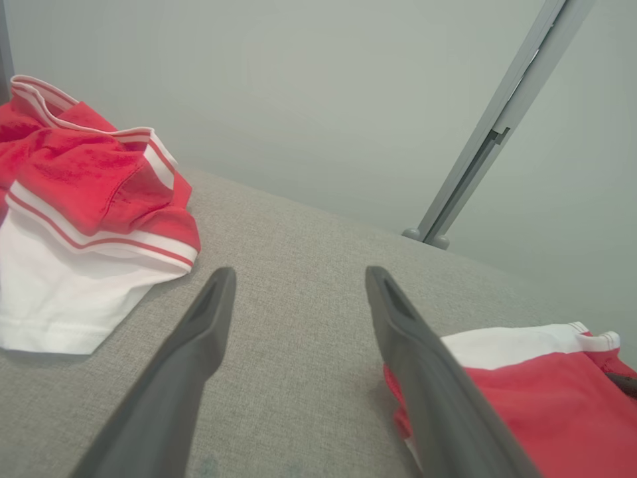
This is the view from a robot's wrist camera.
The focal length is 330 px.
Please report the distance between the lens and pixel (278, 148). about 691 mm
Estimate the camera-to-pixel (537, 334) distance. about 307 mm
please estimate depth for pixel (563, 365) about 276 mm
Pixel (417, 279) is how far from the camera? about 357 mm
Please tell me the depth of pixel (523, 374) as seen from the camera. about 257 mm
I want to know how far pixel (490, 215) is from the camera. about 742 mm
